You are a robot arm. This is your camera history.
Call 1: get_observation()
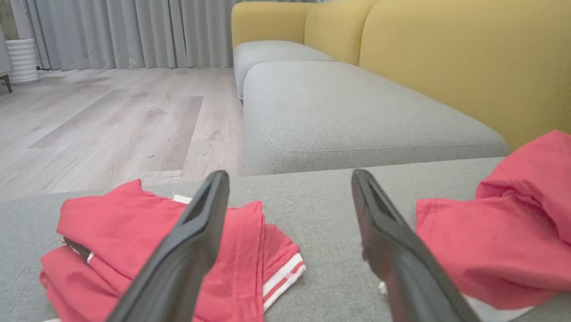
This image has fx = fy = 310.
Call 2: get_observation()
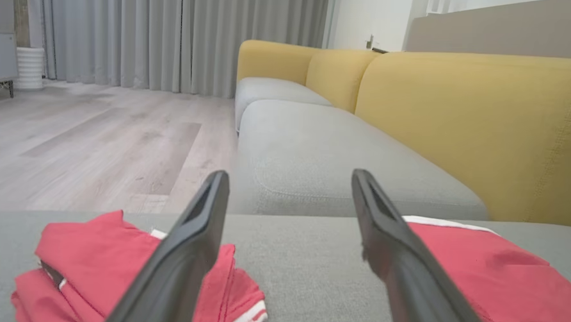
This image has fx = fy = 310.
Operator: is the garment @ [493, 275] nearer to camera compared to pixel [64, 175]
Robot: yes
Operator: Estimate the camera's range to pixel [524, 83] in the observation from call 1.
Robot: The image puts pixel [524, 83] in the observation from call 1 at a depth of 70.5 cm.
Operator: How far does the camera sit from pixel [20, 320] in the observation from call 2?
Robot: The range from the camera to pixel [20, 320] in the observation from call 2 is 20.6 cm.
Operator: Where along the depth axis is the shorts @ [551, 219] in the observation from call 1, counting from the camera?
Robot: The distance from the camera to the shorts @ [551, 219] in the observation from call 1 comes out to 26.1 cm.
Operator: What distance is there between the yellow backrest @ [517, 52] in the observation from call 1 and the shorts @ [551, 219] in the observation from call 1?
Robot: Going straight from the yellow backrest @ [517, 52] in the observation from call 1 to the shorts @ [551, 219] in the observation from call 1 covers 63.8 cm.
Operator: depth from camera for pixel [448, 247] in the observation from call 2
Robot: The depth of pixel [448, 247] in the observation from call 2 is 31.8 cm.
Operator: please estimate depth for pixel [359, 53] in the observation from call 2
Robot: Relative to the camera, pixel [359, 53] in the observation from call 2 sits at a depth of 178.6 cm.
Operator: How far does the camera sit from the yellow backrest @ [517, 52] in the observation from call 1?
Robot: The estimated depth of the yellow backrest @ [517, 52] in the observation from call 1 from the camera is 71.6 cm.
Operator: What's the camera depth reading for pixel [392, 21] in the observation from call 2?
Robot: The scene depth at pixel [392, 21] in the observation from call 2 is 198.2 cm.
